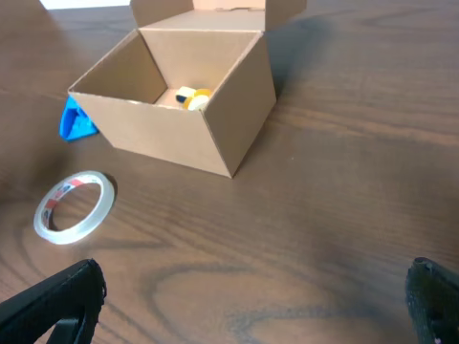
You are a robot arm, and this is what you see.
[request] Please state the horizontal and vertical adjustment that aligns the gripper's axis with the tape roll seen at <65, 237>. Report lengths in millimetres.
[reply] left 208 and down 137
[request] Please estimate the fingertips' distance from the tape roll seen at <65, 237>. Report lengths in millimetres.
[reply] 323
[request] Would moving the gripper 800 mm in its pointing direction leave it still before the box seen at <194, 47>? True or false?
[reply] false
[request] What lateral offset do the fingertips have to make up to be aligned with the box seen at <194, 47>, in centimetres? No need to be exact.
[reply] left 8
